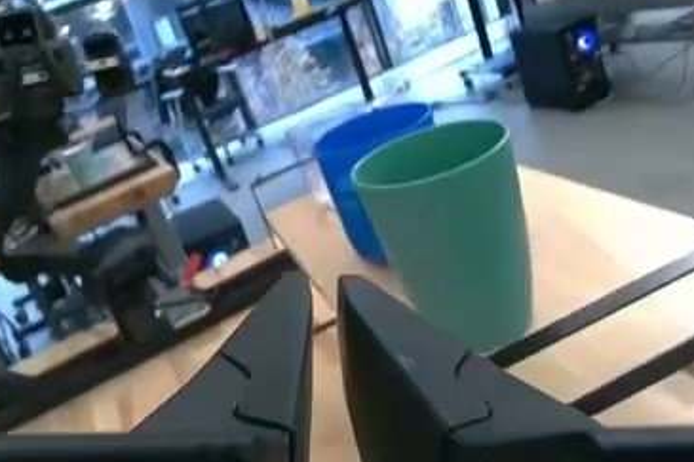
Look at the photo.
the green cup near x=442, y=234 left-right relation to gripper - right
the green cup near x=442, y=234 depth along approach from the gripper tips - 15.7 cm
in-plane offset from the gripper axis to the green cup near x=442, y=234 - right: 6.2 cm and down: 5.9 cm
